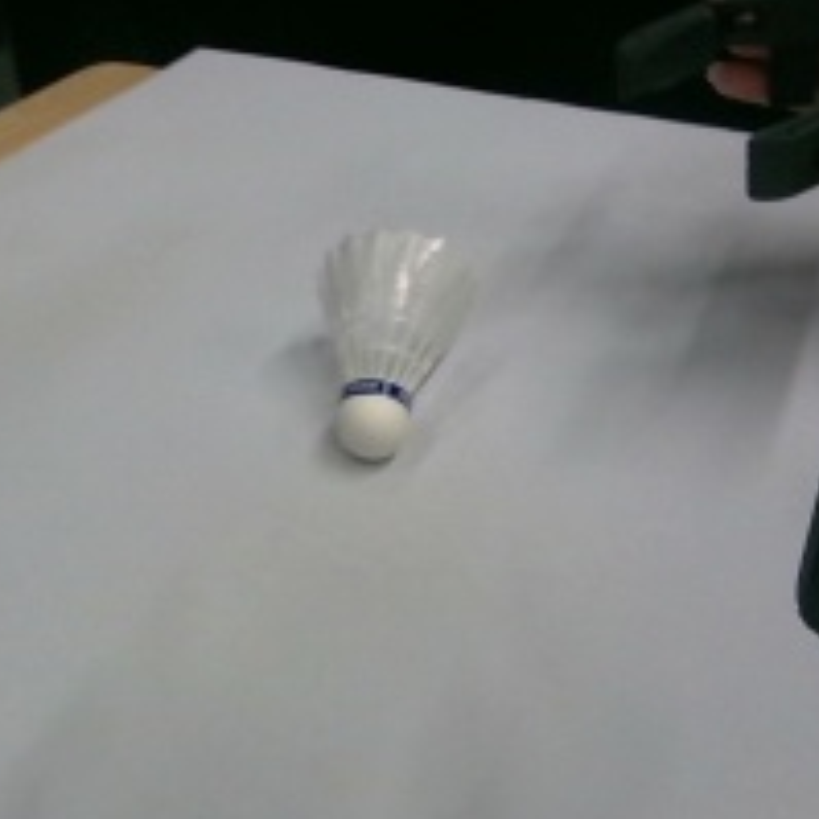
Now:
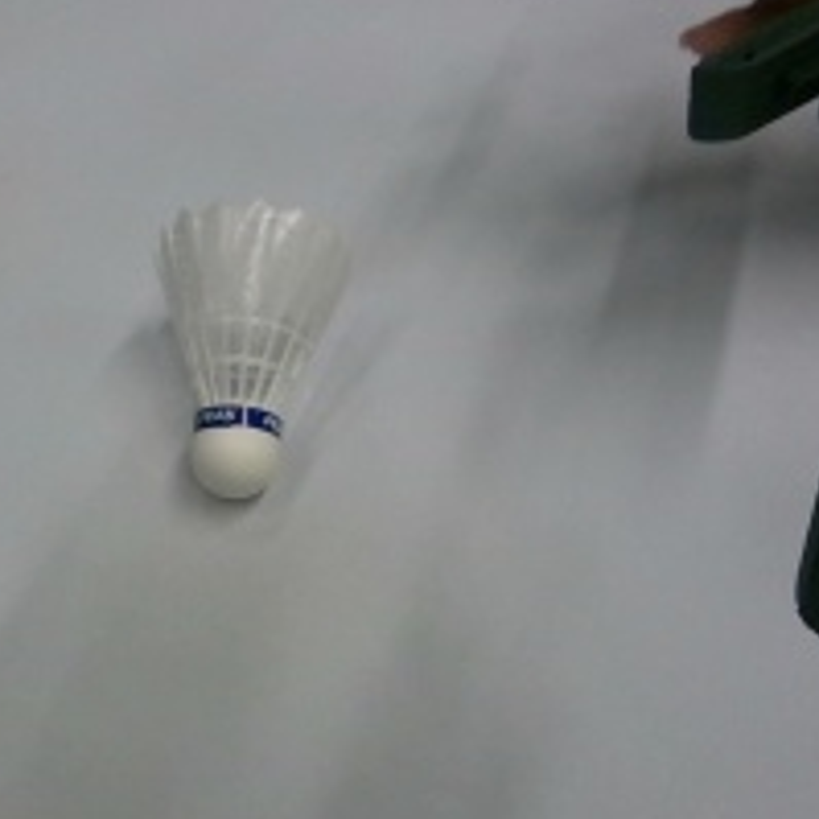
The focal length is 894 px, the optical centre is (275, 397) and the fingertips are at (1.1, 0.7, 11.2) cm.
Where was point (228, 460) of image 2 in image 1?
[368, 423]
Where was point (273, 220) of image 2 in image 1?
[419, 244]
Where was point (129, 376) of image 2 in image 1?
[284, 374]
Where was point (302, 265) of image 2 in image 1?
[440, 281]
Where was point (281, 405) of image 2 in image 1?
[413, 389]
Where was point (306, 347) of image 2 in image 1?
[436, 352]
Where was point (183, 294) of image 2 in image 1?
[340, 299]
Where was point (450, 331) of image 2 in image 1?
[555, 363]
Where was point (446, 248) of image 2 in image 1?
[554, 305]
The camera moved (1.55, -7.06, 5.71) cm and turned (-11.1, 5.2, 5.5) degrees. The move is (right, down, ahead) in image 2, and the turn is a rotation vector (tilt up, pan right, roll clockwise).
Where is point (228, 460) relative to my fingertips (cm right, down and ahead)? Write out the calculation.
Same point in image 1: (368, 423)
Lens distortion: small
With the camera's turn undone = (368, 423) rotated by (11.1, -5.2, -5.5) degrees = (281, 244)
Disparity in y = 244 − 460 = -216 px
Pixels from centre = 244 − 397 = -153 px
Depth = (focal length × move down − pixels from centre × move ahead) / disparity = (894 × (-7.06) − (-153) × 5.71) / (-216) = (-6311.64 − (-873.63)) / (-216) = -5438.01 / (-216) = 25.2 cm
Right of the camera = (x − centre x) × depth / focal length = (228 − 275) × 25.2 / 894 = -1.3 cm
Down from the camera = (y − centre y) × depth / focal length = (460 − 397) × 25.2 / 894 = 1.8 cm
From the fingertips = (right, down, depth) − fingertips = (-1.3, 1.8, 25.2) − (1.1, 0.7, 11.2) = (-2.4, 1.1, 14.0) cm
Would the fingertips close on that exact spot? no
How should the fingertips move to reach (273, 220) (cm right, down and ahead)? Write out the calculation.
Same point in image 1: (419, 244)
Lens distortion: small
With the camera's turn undone = (419, 244) rotated by (11.1, -5.2, -5.5) degrees = (318, 50)
Disparity in y = 50 − 220 = -170 px
Pixels from centre = 50 − 397 = -347 px
Depth = (focal length × move down − pixels from centre × move ahead) / disparity = (894 × (-7.06) − (-347) × 5.71) / (-170) = (-6311.64 − (-1981.37)) / (-170) = -4330.27 / (-170) = 25.5 cm
Right of the camera = (x − centre x) × depth / focal length = (273 − 275) × 25.5 / 894 = -0.1 cm
Down from the camera = (y − centre y) × depth / focal length = (220 − 397) × 25.5 / 894 = -5.0 cm
From the fingertips = (right, down, depth) − fingertips = (-0.1, -5.0, 25.5) − (1.1, 0.7, 11.2) = (-1.2, -5.7, 14.3) cm
Would the fingertips close on that exact spot? no
